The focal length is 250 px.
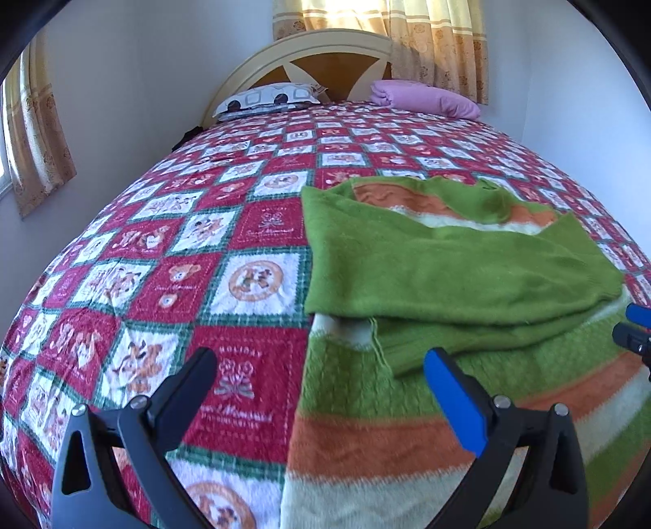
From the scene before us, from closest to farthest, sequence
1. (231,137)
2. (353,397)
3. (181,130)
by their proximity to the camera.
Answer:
1. (353,397)
2. (231,137)
3. (181,130)

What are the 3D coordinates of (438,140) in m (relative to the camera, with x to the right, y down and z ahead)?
(0.320, -0.367, 0.532)

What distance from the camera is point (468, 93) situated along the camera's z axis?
1.089 metres

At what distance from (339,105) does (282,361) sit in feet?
4.586

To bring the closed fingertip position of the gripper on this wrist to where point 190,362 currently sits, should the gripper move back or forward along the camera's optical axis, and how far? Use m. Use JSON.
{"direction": "back", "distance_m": 0.043}

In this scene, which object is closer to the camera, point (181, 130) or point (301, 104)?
point (301, 104)

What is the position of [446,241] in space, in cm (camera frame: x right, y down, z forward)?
(12.0, -3.4, 20.9)

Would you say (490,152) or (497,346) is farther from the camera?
(490,152)

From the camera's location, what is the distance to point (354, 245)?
0.201 metres

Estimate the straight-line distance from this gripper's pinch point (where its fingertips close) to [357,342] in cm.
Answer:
3.7

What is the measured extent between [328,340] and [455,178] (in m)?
0.356

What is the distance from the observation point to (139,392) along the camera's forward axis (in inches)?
5.29

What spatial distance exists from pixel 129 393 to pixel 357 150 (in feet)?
1.679

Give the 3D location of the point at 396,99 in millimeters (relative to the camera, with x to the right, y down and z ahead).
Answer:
(367, -828, 896)

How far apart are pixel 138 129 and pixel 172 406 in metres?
1.925

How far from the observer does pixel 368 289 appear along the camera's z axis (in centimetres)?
16.9

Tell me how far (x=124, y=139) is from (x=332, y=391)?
1.806m

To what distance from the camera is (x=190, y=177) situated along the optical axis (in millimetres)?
442

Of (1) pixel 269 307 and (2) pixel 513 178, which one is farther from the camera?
(2) pixel 513 178

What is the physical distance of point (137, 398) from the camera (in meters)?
0.062

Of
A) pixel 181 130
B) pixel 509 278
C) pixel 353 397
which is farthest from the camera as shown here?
pixel 181 130

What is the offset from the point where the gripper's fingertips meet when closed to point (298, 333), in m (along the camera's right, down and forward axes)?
(-0.013, 0.004, 0.040)

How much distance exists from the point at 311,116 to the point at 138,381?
3.331 feet

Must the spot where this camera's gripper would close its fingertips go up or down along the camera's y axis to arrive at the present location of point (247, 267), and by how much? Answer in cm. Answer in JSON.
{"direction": "up", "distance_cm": 4.4}

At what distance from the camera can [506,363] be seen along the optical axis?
0.127 m

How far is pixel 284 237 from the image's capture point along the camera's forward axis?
25.4 cm

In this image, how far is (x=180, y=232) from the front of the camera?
0.950ft
